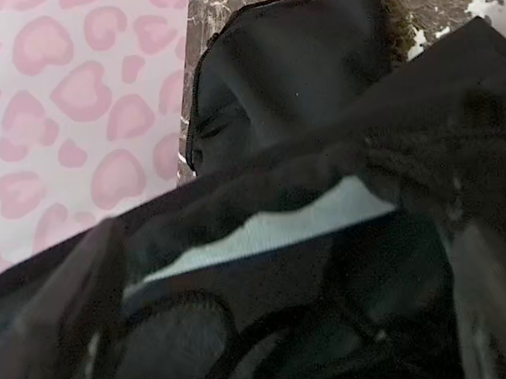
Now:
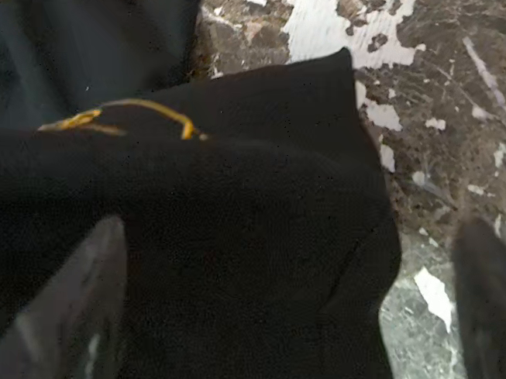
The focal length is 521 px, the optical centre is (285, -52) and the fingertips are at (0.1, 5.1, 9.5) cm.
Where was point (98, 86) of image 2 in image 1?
[304, 89]
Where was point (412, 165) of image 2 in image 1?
out of view
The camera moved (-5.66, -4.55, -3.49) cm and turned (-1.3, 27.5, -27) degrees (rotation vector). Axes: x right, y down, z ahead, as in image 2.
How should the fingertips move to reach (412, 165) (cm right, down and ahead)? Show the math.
In image 1: out of view, so can't triangulate
Estimated depth ≈ 30.5 cm
Right of the camera ≈ 7.4 cm
Down from the camera ≈ 11.9 cm
From the fingertips = (right, down, depth) − fingertips = (7.4, 11.9, 30.5) − (0.1, 5.1, 9.5) = (7.3, 6.8, 21.0) cm
Is that point where the fingertips would close? no
